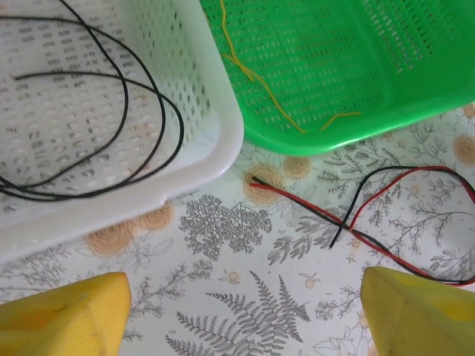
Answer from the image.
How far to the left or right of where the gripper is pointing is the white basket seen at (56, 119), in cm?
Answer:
16.8 centimetres left
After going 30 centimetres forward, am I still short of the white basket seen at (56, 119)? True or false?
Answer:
False
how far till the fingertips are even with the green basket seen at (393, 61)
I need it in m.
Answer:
Roughly 0.286 metres
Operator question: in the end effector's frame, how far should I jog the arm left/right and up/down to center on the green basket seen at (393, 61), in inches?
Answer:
6.8 inches right; 2.0 inches up
